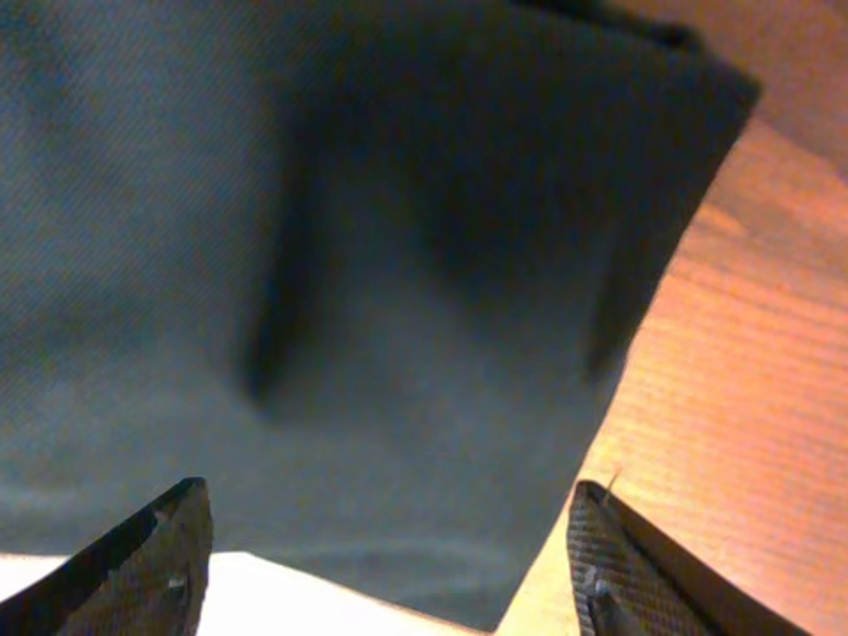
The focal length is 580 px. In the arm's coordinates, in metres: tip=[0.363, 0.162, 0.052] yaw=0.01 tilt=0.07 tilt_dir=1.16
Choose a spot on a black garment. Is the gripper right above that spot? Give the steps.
Black garment: at (251, 239)
Going straight down, the gripper lands at: (385, 363)
Offset right in the image ≈ -0.033 m
Offset up in the image ≈ 0.034 m
Image right, in the arm's axes = (cos(yaw), sin(yaw)) = (cos(0.01), sin(0.01)) = (1.000, 0.010)
Image up, in the arm's axes = (-sin(yaw), cos(yaw)) = (-0.010, 1.000)
Move = offset right · image right + offset up · image up = -0.033 · (1.000, 0.010) + 0.034 · (-0.010, 1.000) = (-0.033, 0.034) m
Goal = tip + move = (0.363, 0.162) + (-0.033, 0.034) = (0.330, 0.196) m
Length of the move = √((-0.033)² + 0.034²) = 0.047 m
Lined up (within 0.02 m)? 0.047 ≥ 0.02, so no
